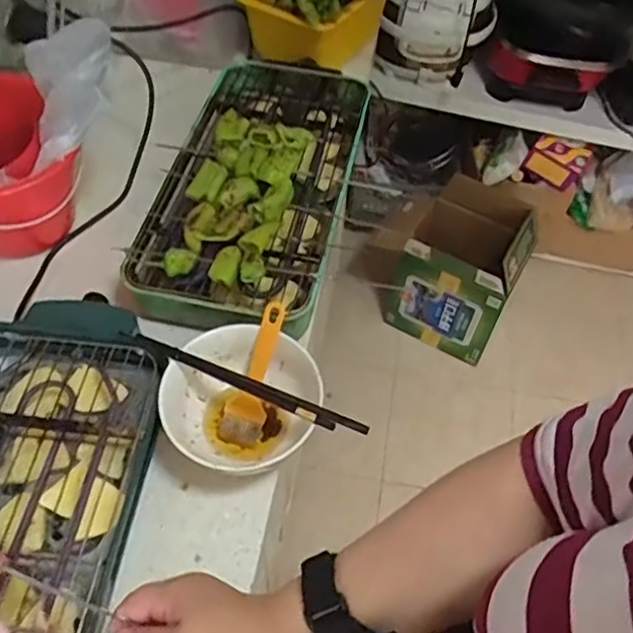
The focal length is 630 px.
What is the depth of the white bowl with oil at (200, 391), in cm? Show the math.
Edges: (158, 397), (324, 397)
Actual size parallel to the image plane ≈ 16.6 cm
Size in pixels = 324 - 158 = 166 px
Depth = focal length × actual size / size in pixels = 630 × 16.6 / 166 = 63.0 cm
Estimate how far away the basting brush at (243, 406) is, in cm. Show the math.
Edges: (277, 300), (235, 444)
Actual size parallel to the image plane ≈ 15.6 cm
Size in pixels = √((277 - 235)² + (444 - 300)²) = 150 px
Depth = focal length × actual size / size in pixels = 630 × 15.6 / 150 = 65.5 cm
